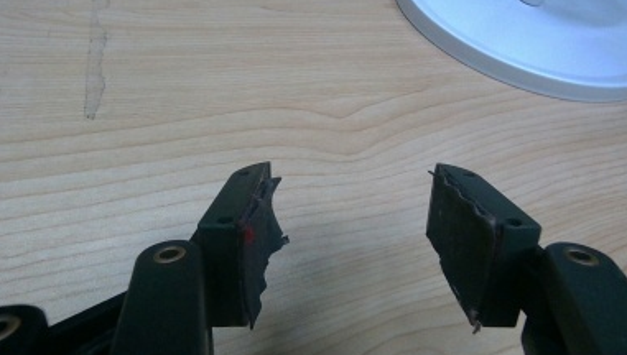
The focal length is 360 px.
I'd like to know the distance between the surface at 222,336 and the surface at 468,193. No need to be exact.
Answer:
9 centimetres
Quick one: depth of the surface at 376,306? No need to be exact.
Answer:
13 centimetres
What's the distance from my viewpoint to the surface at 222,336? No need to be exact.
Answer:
12 centimetres
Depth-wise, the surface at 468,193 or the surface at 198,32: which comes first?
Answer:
the surface at 468,193
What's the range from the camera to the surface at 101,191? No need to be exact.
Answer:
15 centimetres
